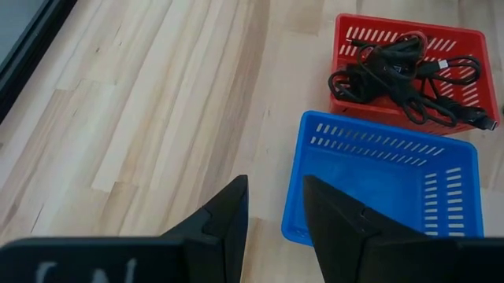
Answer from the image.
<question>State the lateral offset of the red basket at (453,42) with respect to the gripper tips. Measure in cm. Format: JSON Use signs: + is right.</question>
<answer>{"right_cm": 20.4}</answer>
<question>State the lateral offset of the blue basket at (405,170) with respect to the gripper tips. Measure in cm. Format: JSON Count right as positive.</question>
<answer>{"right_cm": 14.9}</answer>
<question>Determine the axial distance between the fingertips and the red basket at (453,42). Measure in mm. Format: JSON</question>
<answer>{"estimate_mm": 197}</answer>
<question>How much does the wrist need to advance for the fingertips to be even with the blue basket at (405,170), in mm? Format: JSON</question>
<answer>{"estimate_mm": 147}</answer>
